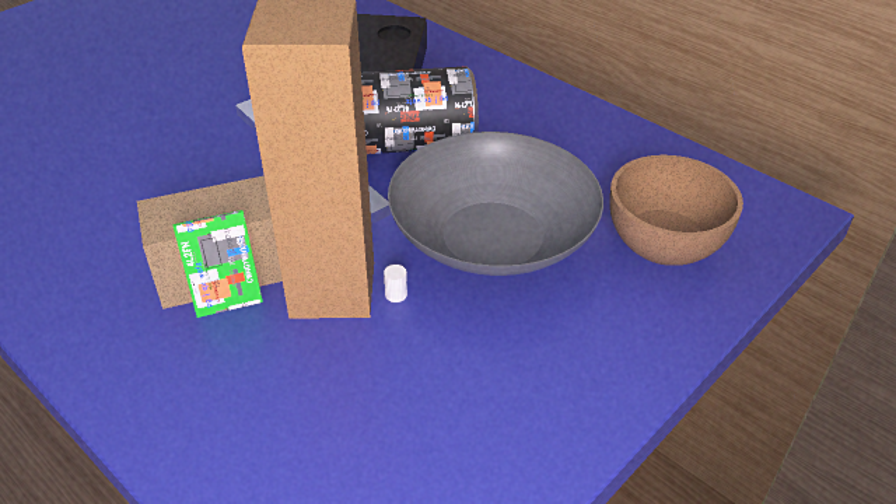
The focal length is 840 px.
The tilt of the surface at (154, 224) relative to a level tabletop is 0 degrees.
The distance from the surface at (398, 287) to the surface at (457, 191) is 13.1 centimeters.
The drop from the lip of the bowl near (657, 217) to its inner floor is 4.4 centimeters.
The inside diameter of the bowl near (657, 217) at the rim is 9.4 centimeters.
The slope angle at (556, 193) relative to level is 39 degrees.
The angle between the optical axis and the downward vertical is 48 degrees.
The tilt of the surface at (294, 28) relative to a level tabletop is 0 degrees.
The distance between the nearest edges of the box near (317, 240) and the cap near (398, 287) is 1.0 centimeters.
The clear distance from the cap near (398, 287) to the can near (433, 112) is 15.3 centimeters.
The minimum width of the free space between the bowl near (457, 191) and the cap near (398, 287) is 1.8 centimeters.
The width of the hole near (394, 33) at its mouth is 3.6 centimeters.
